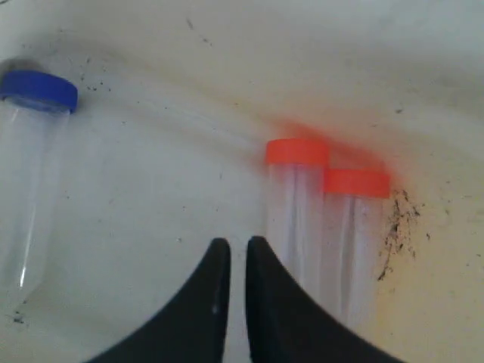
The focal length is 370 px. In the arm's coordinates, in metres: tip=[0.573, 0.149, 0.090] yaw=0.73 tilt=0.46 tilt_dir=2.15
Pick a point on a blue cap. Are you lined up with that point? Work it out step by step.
Blue cap: at (41, 91)
Going straight down, the gripper lands at: (228, 242)
Offset right in the picture ≈ -0.094 m
Offset up in the picture ≈ 0.075 m
Picture right, in the arm's axes = (cos(yaw), sin(yaw)) = (cos(0.73), sin(0.73)) = (0.745, 0.667)
Picture up, in the arm's axes = (-sin(yaw), cos(yaw)) = (-0.667, 0.745)
Move = offset right · picture right + offset up · picture up = -0.094 · (0.745, 0.667) + 0.075 · (-0.667, 0.745) = (-0.120, -0.007) m
New position = tip + move = (0.573, 0.149) + (-0.120, -0.007) = (0.453, 0.142) m
Distance to move = √((-0.120)² + (-0.007)²) = 0.120 m
Lined up (within 0.02 m)? 0.120 ≥ 0.02, so no
